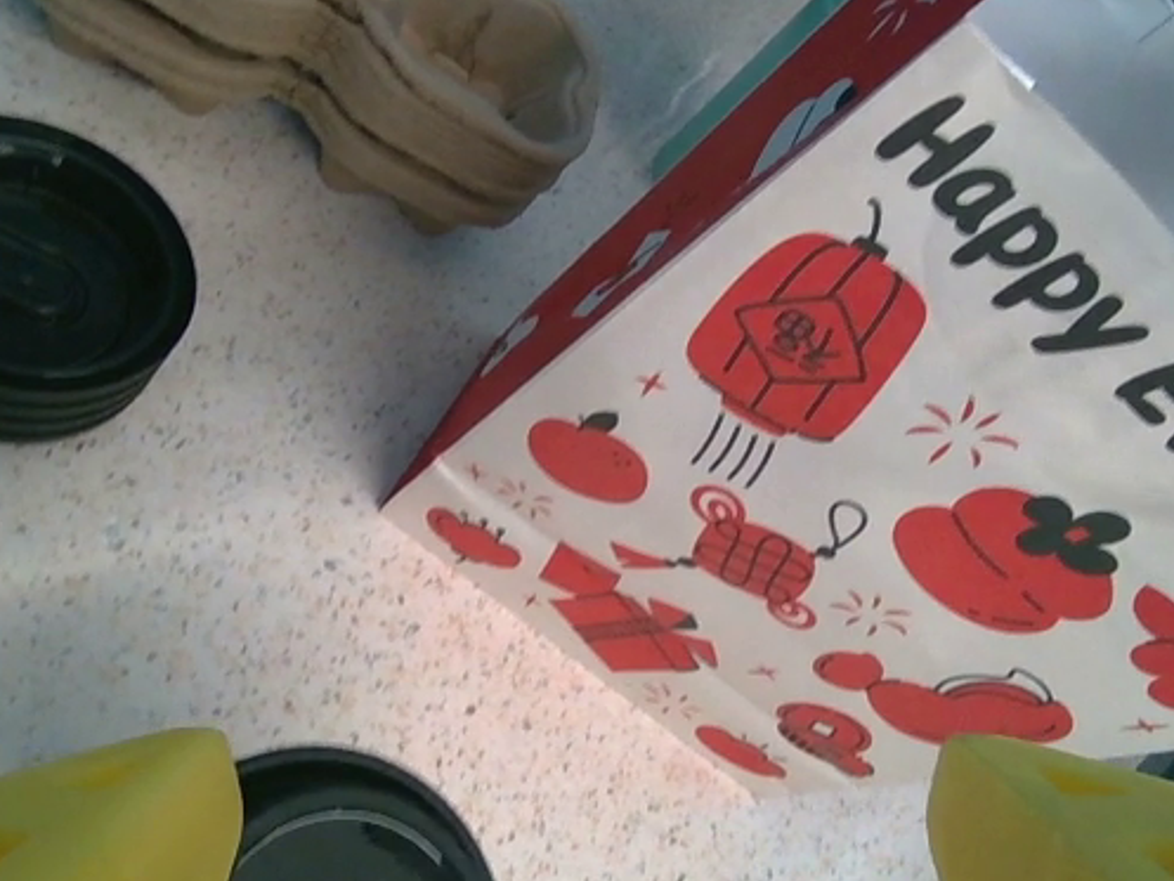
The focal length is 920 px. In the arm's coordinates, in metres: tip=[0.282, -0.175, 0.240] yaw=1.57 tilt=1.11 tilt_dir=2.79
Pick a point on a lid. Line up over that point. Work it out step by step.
Lid: pixel (15, 289)
Going straight down, the gripper lands at: (256, 859)
Error right in the image ≈ -0.077 m
Error up in the image ≈ 0.153 m
Image right, in the arm's axes = (cos(yaw), sin(yaw)) = (cos(1.57), sin(1.57)) = (0.001, 1.000)
Image up, in the arm's axes = (-sin(yaw), cos(yaw)) = (-1.000, 0.001)
Move = error right * image right + error up * image up = -0.077 * (0.001, 1.000) + 0.153 * (-1.000, 0.001) = (-0.153, -0.077) m
Target = tip + move = (0.282, -0.175) + (-0.153, -0.077) = (0.129, -0.252) m
Distance to move = sqrt((-0.153)^2 + (-0.077)^2) = 0.171 m
Already lined up (within 0.02 m)? 0.171 >= 0.02, so no
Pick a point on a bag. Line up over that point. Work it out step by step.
Bag: pixel (964, 466)
Going straight down, the gripper lands at: (256, 859)
Error right in the image ≈ 0.133 m
Error up in the image ≈ 0.091 m
Image right, in the arm's axes = (cos(yaw), sin(yaw)) = (cos(1.57), sin(1.57)) = (0.001, 1.000)
Image up, in the arm's axes = (-sin(yaw), cos(yaw)) = (-1.000, 0.001)
Move = error right * image right + error up * image up = 0.133 * (0.001, 1.000) + 0.091 * (-1.000, 0.001) = (-0.091, 0.133) m
Target = tip + move = (0.282, -0.175) + (-0.091, 0.133) = (0.191, -0.042) m
Distance to move = sqrt((-0.091)^2 + 0.133^2) = 0.161 m
Already lined up (within 0.02 m)? 0.161 >= 0.02, so no
